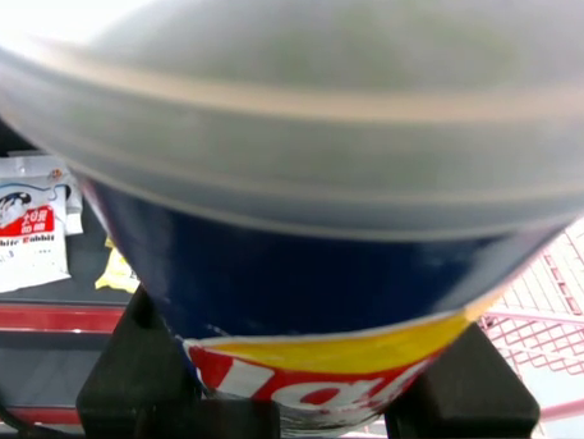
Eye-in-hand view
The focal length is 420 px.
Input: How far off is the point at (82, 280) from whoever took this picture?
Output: Looks like 0.587 m.
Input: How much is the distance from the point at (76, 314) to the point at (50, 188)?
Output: It's about 0.199 m.
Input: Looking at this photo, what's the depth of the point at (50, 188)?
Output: 0.612 m from the camera.
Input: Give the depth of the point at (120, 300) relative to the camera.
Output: Close to 0.579 m.
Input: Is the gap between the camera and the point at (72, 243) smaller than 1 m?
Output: Yes
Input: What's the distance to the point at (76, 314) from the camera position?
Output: Approximately 0.571 m.
